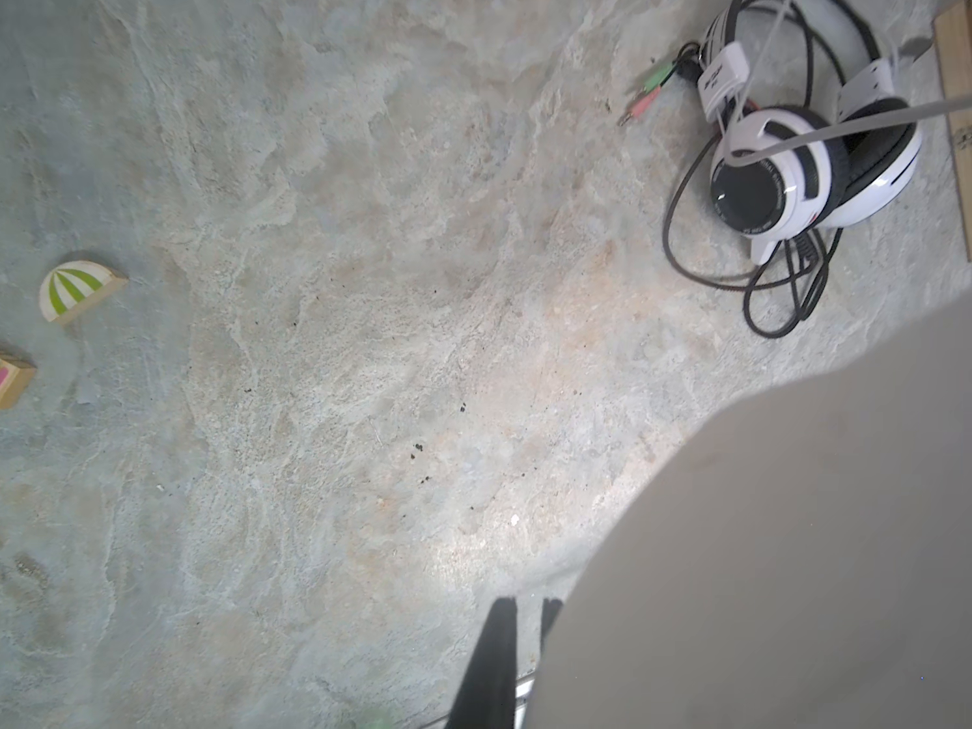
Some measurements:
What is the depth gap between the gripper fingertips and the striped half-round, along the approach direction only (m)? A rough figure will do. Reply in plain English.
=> It's 0.23 metres.
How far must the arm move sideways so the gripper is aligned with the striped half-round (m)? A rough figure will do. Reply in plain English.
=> About 0.30 metres to the left.
